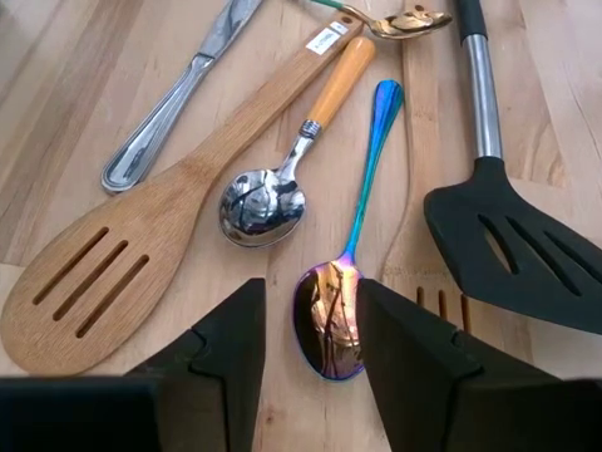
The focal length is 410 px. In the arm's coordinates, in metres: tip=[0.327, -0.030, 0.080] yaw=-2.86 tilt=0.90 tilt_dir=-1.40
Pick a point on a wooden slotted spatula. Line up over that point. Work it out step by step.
Wooden slotted spatula: pixel (88, 290)
Going straight down, the gripper lands at: (274, 368)
Offset right in the image ≈ -0.082 m
Offset up in the image ≈ 0.028 m
Image right, in the arm's axes = (cos(yaw), sin(yaw)) = (cos(-2.86), sin(-2.86)) = (-0.961, -0.278)
Image up, in the arm's axes = (-sin(yaw), cos(yaw)) = (0.278, -0.961)
Move = offset right * image right + offset up * image up = -0.082 * (-0.961, -0.278) + 0.028 * (0.278, -0.961) = (0.087, -0.004) m
Goal = tip + move = (0.327, -0.030) + (0.087, -0.004) = (0.414, -0.034) m
Length of the move = sqrt(0.087^2 + (-0.004)^2) = 0.087 m
Already lined up (within 0.02 m)? 0.087 >= 0.02, so no
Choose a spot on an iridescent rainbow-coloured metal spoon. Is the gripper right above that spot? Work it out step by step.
Iridescent rainbow-coloured metal spoon: pixel (325, 319)
Going straight down, the gripper lands at: (274, 368)
Offset right in the image ≈ 0.019 m
Offset up in the image ≈ 0.016 m
Image right, in the arm's axes = (cos(yaw), sin(yaw)) = (cos(-2.86), sin(-2.86)) = (-0.961, -0.278)
Image up, in the arm's axes = (-sin(yaw), cos(yaw)) = (0.278, -0.961)
Move = offset right * image right + offset up * image up = 0.019 * (-0.961, -0.278) + 0.016 * (0.278, -0.961) = (-0.014, -0.021) m
Goal = tip + move = (0.327, -0.030) + (-0.014, -0.021) = (0.313, -0.051) m
Length of the move = sqrt((-0.014)^2 + (-0.021)^2) = 0.025 m
Lined up (within 0.02 m)? 0.025 >= 0.02, so no
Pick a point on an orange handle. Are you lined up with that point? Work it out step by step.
Orange handle: pixel (361, 49)
Going straight down, the gripper lands at: (274, 368)
Offset right in the image ≈ 0.057 m
Offset up in the image ≈ 0.206 m
Image right, in the arm's axes = (cos(yaw), sin(yaw)) = (cos(-2.86), sin(-2.86)) = (-0.961, -0.278)
Image up, in the arm's axes = (-sin(yaw), cos(yaw)) = (0.278, -0.961)
Move = offset right * image right + offset up * image up = 0.057 * (-0.961, -0.278) + 0.206 * (0.278, -0.961) = (0.002, -0.214) m
Goal = tip + move = (0.327, -0.030) + (0.002, -0.214) = (0.329, -0.244) m
Length of the move = sqrt(0.002^2 + (-0.214)^2) = 0.214 m
Lined up (within 0.02 m)? 0.214 >= 0.02, so no
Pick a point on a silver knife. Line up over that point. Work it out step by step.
Silver knife: pixel (127, 168)
Going straight down, the gripper lands at: (274, 368)
Offset right in the image ≈ -0.078 m
Offset up in the image ≈ 0.097 m
Image right, in the arm's axes = (cos(yaw), sin(yaw)) = (cos(-2.86), sin(-2.86)) = (-0.961, -0.278)
Image up, in the arm's axes = (-sin(yaw), cos(yaw)) = (0.278, -0.961)
Move = offset right * image right + offset up * image up = -0.078 * (-0.961, -0.278) + 0.097 * (0.278, -0.961) = (0.102, -0.072) m
Goal = tip + move = (0.327, -0.030) + (0.102, -0.072) = (0.429, -0.102) m
Length of the move = sqrt(0.102^2 + (-0.072)^2) = 0.125 m
Already lined up (within 0.02 m)? 0.125 >= 0.02, so no
